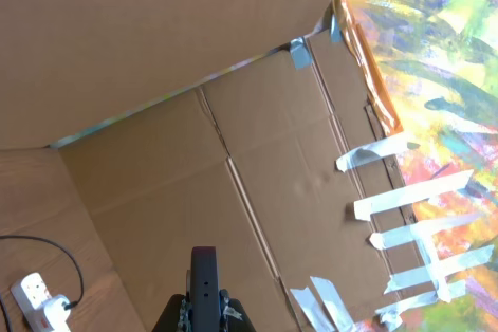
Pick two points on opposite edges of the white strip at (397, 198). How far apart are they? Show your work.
True span ≈ 32.8 cm
Edge pixels: (355, 213), (470, 174)
Apparent span = √((470 − 355)² + (213 − 174)²) = 121 px
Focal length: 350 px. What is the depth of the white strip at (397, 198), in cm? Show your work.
Depth = focal length × true span ÷ apparent span = 350 × 32.8 ÷ 121 = 94.9 cm
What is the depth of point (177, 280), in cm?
101.6
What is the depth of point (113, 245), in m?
1.014
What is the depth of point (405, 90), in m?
0.908
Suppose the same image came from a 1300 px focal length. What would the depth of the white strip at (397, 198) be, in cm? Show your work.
Depth = focal length × true span ÷ apparent span = 1300 × 32.8 ÷ 121 = 352.4 cm
